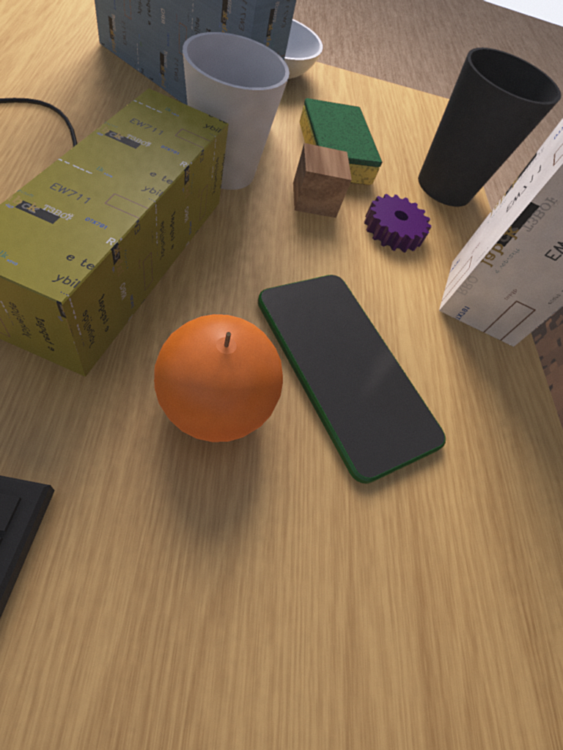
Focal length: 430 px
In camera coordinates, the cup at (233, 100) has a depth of 310 mm.
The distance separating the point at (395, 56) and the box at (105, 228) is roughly 3287 mm.
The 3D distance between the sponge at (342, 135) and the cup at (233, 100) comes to 153 mm.
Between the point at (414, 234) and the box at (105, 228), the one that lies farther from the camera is the point at (414, 234).
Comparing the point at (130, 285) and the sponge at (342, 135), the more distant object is the sponge at (342, 135).
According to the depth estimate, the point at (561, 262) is 294 mm from the camera.
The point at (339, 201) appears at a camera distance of 384 mm.
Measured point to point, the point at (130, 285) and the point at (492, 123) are 335 mm apart.
